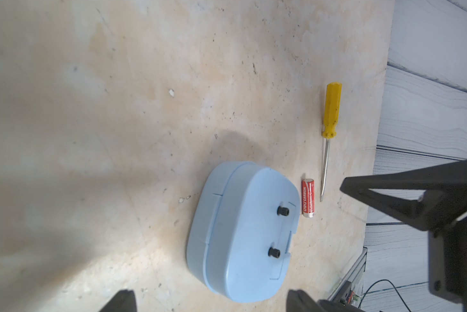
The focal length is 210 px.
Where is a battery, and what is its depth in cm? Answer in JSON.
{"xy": [309, 198], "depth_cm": 27.1}
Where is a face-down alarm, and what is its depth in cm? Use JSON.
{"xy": [242, 232], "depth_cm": 13.5}
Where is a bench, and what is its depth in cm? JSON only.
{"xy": [56, 136], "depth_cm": 9.2}
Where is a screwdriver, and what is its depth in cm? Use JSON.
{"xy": [331, 113], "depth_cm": 28.7}
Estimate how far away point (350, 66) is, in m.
0.363
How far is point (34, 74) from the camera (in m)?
0.085
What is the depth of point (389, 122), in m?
0.594
